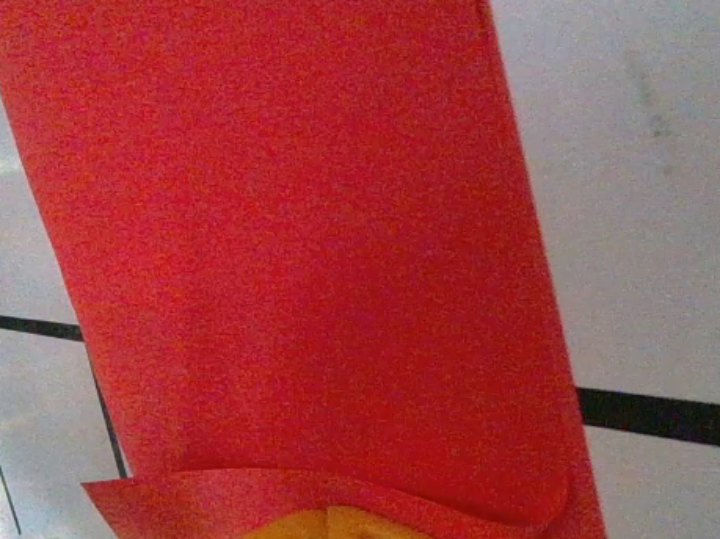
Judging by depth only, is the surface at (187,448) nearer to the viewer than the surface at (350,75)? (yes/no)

no

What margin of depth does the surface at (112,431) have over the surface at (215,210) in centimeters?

4.8

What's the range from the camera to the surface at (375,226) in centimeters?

7.1

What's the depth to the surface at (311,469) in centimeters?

8.7

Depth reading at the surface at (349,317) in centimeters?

7.7

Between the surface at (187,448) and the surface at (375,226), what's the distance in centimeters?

6.1

